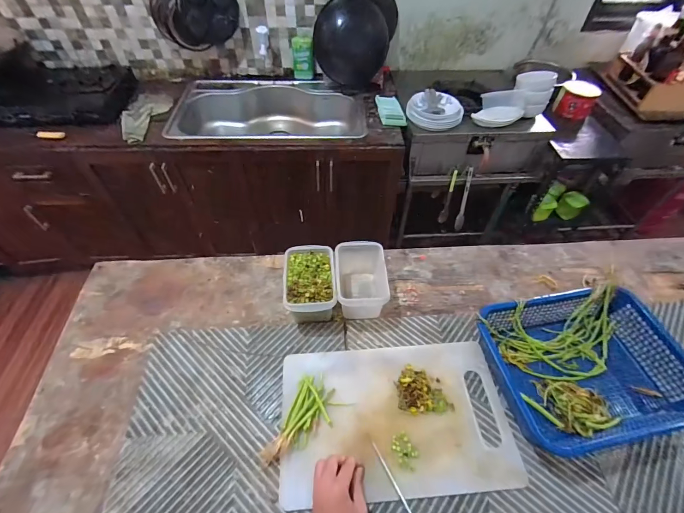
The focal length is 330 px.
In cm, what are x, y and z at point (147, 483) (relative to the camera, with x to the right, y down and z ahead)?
(-31.4, 36.7, 53.7)

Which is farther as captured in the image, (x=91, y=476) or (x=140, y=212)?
(x=140, y=212)

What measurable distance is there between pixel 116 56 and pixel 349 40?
1.088m

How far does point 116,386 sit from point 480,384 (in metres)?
0.697

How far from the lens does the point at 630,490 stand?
0.535m

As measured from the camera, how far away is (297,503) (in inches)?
20.40

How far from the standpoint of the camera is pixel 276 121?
165.2 centimetres

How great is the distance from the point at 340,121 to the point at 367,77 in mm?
229

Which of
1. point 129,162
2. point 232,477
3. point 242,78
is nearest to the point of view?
point 232,477

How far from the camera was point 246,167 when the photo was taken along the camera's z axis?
1.495 metres

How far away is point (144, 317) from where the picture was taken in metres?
0.726

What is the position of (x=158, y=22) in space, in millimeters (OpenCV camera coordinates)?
(-795, -1013, 1440)

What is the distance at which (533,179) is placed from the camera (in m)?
1.447

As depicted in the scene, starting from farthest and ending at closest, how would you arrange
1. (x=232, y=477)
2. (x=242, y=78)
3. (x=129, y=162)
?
(x=242, y=78) > (x=129, y=162) > (x=232, y=477)

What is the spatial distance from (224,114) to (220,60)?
23.9cm

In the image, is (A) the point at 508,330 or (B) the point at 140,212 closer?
(A) the point at 508,330

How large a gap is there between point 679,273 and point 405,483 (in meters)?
0.826

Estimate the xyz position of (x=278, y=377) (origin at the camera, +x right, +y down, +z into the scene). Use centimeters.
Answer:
(-12.3, 23.3, 64.2)

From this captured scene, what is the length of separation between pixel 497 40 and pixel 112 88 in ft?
5.662

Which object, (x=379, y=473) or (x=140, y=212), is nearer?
(x=379, y=473)

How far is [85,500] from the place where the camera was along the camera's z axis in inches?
20.85

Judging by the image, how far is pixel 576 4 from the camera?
1.425 meters

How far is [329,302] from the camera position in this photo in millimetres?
648
